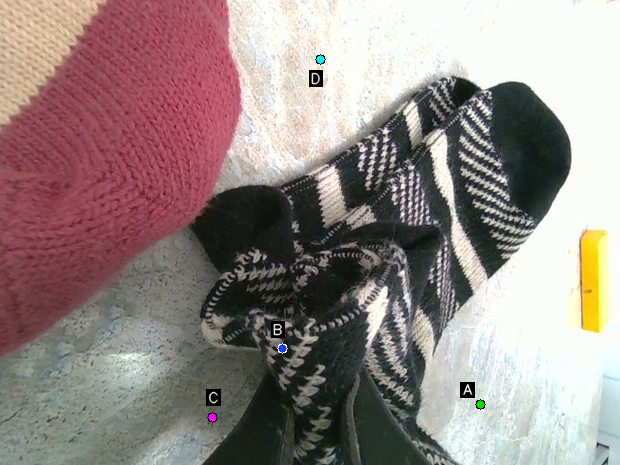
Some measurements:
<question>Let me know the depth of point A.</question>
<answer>0.210 m</answer>
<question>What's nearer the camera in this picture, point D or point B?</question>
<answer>point B</answer>
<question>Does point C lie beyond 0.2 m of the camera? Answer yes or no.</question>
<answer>no</answer>
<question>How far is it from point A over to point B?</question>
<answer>0.192 m</answer>
